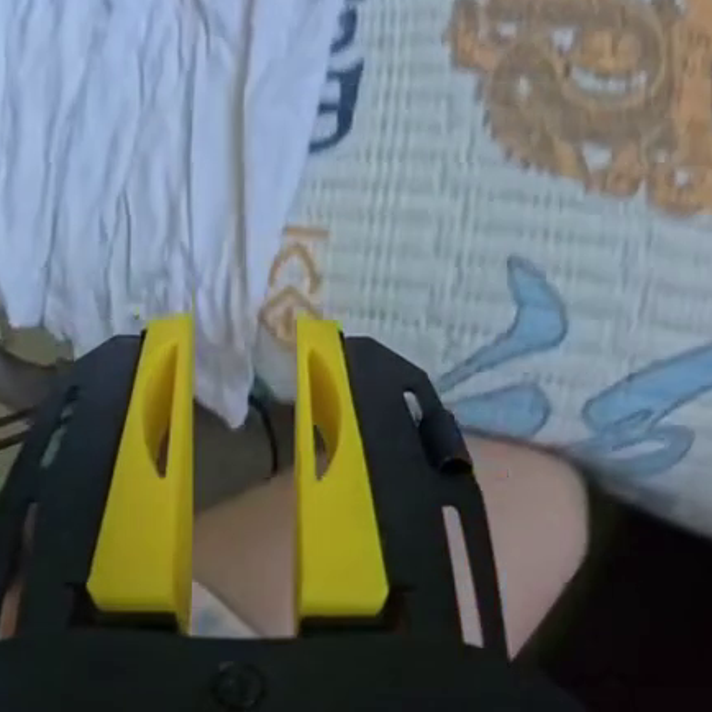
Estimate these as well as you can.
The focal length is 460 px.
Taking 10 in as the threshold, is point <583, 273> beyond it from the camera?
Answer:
No
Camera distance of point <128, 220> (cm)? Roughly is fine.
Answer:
About 22 cm.
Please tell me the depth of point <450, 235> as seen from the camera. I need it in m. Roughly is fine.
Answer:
Around 0.18 m.
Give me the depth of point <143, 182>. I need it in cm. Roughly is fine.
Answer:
Around 21 cm.
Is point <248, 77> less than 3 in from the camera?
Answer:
No
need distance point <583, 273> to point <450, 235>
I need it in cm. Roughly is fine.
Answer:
roughly 5 cm
